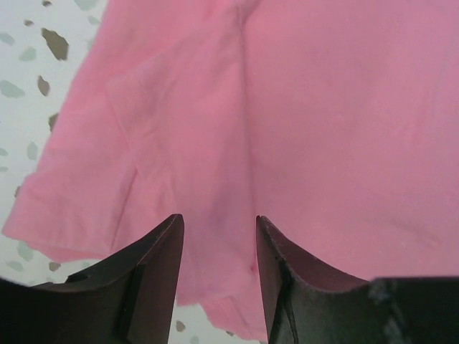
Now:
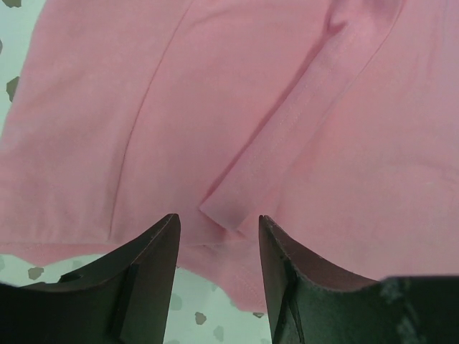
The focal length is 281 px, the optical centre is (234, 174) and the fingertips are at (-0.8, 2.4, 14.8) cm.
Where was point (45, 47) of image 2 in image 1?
[79, 94]
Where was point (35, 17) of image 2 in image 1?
[74, 71]
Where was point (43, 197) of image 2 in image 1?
[64, 212]
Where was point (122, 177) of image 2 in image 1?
[126, 204]
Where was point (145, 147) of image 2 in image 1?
[147, 183]
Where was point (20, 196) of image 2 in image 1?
[48, 208]
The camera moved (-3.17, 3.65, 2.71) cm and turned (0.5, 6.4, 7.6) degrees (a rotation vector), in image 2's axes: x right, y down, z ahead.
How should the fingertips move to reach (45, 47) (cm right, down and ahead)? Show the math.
Match in image 1: (79, 94)
Lens distortion: small
With the camera's turn undone = (79, 94) rotated by (-0.5, -6.4, -7.6) degrees = (26, 116)
Shift in y = 116 - 47 = 69 px
Pixels from centre = 116 - 174 = -58 px
Depth = (focal length × move down - pixels from centre × move ahead) / shift = (281 × 3.65 - (-58) × 2.71) / 69 = (1025.65 - (-157.18)) / 69 = 1182.83 / 69 = 17.1 cm
Right of the camera ≈ -11.6 cm
Down from the camera ≈ -7.9 cm
From the fingertips = (right, down, depth) - fingertips = (-11.6, -7.9, 17.1) - (-0.8, 2.4, 14.8) = (-10.8, -10.3, 2.3) cm
If I closed now, would that point be between the fingertips? no
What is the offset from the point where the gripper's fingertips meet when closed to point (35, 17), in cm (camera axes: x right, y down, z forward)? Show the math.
Match in image 1: (74, 71)
Lens distortion: small
With the camera's turn undone = (74, 71) rotated by (-0.5, -6.4, -7.6) degrees = (17, 92)
Shift in y = 92 - 17 = 75 px
Pixels from centre = 92 - 174 = -82 px
Depth = (focal length × move down - pixels from centre × move ahead) / shift = (281 × 3.65 - (-82) × 2.71) / 75 = (1025.65 - (-222.22)) / 75 = 1247.87 / 75 = 16.6 cm
Right of the camera ≈ -11.9 cm
Down from the camera ≈ -9.4 cm
From the fingertips = (right, down, depth) - fingertips = (-11.9, -9.4, 16.6) - (-0.8, 2.4, 14.8) = (-11.1, -11.8, 1.8) cm
If I closed now, would that point be between the fingertips? no
